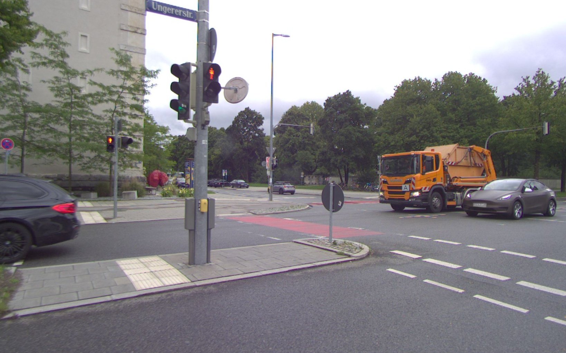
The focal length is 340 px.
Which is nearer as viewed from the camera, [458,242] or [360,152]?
[458,242]

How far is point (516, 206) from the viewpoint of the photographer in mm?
14027

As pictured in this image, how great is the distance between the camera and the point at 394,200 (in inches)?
691

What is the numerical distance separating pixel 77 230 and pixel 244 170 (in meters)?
73.5

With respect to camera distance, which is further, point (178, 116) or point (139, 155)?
point (139, 155)

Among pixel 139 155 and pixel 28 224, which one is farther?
pixel 139 155

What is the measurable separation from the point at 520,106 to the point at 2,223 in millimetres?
42246

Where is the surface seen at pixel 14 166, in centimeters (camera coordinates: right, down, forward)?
(-1680, -59, 2052)

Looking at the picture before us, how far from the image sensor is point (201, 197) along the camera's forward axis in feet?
17.7

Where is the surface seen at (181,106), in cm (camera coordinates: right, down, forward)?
(-160, -104, 521)

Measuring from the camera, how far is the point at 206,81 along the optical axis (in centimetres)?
525

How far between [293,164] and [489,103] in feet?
103

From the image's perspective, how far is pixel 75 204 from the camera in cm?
613

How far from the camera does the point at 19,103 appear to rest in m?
18.1

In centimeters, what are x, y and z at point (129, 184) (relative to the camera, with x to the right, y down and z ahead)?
(-985, 49, 2133)

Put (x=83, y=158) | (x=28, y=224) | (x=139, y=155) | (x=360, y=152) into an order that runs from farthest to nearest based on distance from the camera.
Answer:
(x=360, y=152)
(x=83, y=158)
(x=139, y=155)
(x=28, y=224)

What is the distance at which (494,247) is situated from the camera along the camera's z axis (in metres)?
7.08

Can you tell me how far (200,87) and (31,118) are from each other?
17.1 meters

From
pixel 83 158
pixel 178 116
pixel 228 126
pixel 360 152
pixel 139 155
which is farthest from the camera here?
pixel 228 126

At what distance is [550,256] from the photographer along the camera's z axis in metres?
6.59

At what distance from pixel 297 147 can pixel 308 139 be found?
2.67 metres

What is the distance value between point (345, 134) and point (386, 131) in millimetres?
5201

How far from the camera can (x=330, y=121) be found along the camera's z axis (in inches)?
1883
